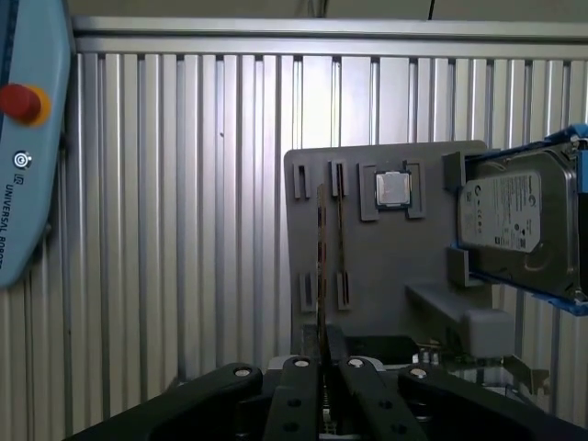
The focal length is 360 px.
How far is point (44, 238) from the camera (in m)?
0.366
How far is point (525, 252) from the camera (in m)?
0.265
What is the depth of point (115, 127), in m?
0.363
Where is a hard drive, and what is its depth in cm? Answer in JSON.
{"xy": [519, 207], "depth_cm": 26.8}
